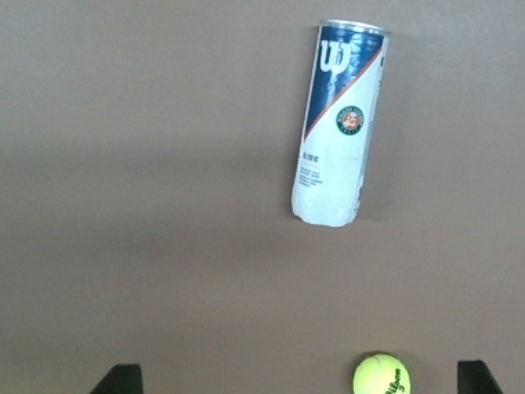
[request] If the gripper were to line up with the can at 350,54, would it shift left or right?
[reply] Right.
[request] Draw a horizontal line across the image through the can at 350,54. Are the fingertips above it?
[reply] No.
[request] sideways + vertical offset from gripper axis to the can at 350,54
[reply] Right 0.028 metres, up 0.135 metres.
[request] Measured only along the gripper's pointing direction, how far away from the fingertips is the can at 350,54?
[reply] 0.384 metres.
